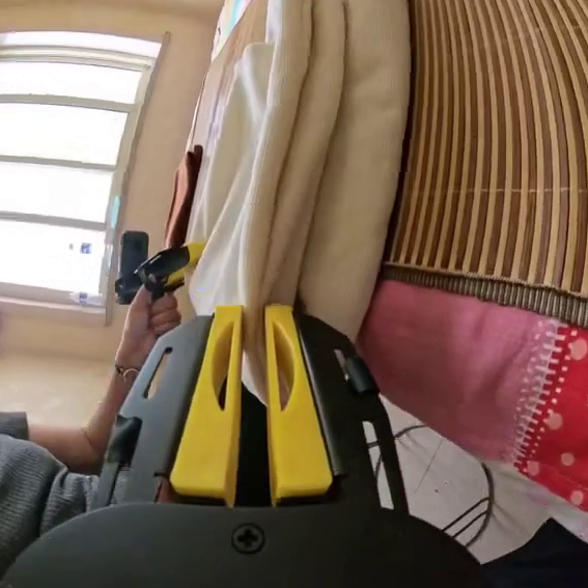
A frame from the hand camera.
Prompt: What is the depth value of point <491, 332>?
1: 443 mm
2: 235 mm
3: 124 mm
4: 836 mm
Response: 3

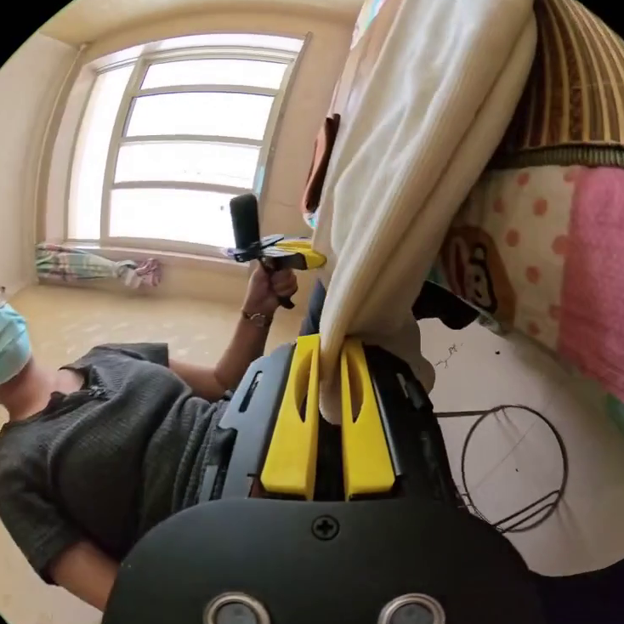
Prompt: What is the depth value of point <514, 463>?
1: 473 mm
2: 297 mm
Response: 1

